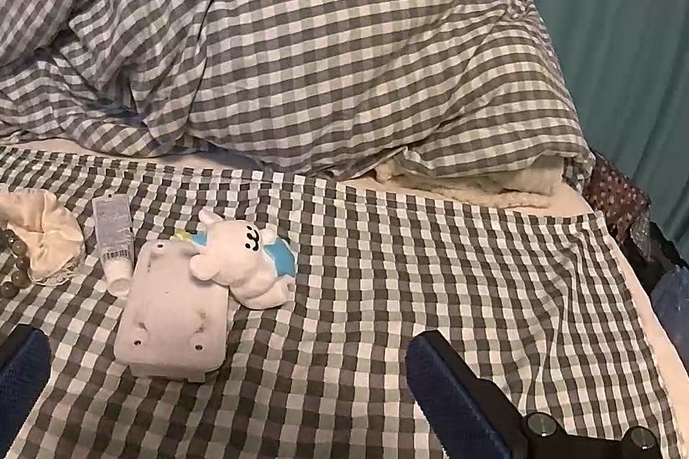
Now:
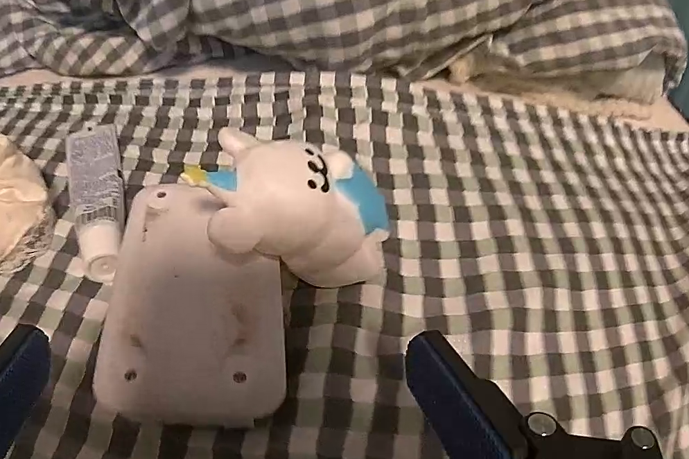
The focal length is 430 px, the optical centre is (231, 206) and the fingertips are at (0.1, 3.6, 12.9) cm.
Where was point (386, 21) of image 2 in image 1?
[321, 139]
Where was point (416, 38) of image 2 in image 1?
[344, 151]
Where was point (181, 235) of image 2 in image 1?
[172, 269]
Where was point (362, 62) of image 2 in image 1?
[303, 166]
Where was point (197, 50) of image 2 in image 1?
[190, 145]
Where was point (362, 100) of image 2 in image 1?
[299, 194]
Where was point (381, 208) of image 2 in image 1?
[292, 264]
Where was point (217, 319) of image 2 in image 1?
[189, 316]
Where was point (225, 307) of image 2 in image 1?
[194, 310]
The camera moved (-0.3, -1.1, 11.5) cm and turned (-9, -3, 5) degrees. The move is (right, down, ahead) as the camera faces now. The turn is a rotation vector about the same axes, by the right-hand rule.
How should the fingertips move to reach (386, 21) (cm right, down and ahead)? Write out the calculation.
Match in image 1: (321, 139)
Lens distortion: too large to triangulate
Depth ≈ 21.7 cm
Right of the camera ≈ 8.8 cm
Down from the camera ≈ -10.6 cm
Offset = (right, down, depth) - fingertips = (8.8, -10.6, 21.7) - (0.1, 3.6, 12.9) = (8.7, -14.2, 8.8) cm
Is that point where the fingertips would close? no
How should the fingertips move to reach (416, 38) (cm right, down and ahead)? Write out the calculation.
Match in image 1: (344, 151)
Lens distortion: too large to triangulate
Depth ≈ 23.0 cm
Right of the camera ≈ 11.3 cm
Down from the camera ≈ -10.2 cm
Offset = (right, down, depth) - fingertips = (11.3, -10.2, 23.0) - (0.1, 3.6, 12.9) = (11.2, -13.8, 10.1) cm
Is that point where the fingertips would close? no
